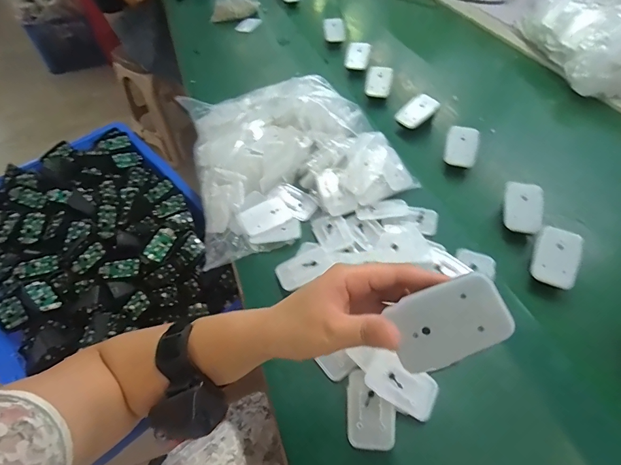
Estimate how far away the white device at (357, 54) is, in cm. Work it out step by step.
Endpoints: (357, 42), (357, 70)
Real size ≈ 5.7 cm
Size in pixels = 70 - 42 = 28 px
Focal length ≈ 380 px
Depth = focal length * real size / size in pixels = 380 * 5.7 / 28 = 77.4 cm
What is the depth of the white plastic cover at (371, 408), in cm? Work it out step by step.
Endpoints: (360, 369), (359, 449)
Real size ≈ 7.9 cm
Size in pixels = sqrt((360 - 359)^2 + (449 - 369)^2) = 80 px
Depth = focal length * real size / size in pixels = 380 * 7.9 / 80 = 37.5 cm
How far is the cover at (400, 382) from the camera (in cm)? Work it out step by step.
Endpoints: (367, 367), (433, 406)
Real size ≈ 7.7 cm
Size in pixels = sqrt((433 - 367)^2 + (406 - 367)^2) = 77 px
Depth = focal length * real size / size in pixels = 380 * 7.7 / 77 = 38.0 cm
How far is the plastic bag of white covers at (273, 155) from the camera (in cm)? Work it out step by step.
Endpoints: (205, 223), (419, 186)
Real size ≈ 33.3 cm
Size in pixels = sqrt((419 - 205)^2 + (223 - 186)^2) = 217 px
Depth = focal length * real size / size in pixels = 380 * 33.3 / 217 = 58.3 cm
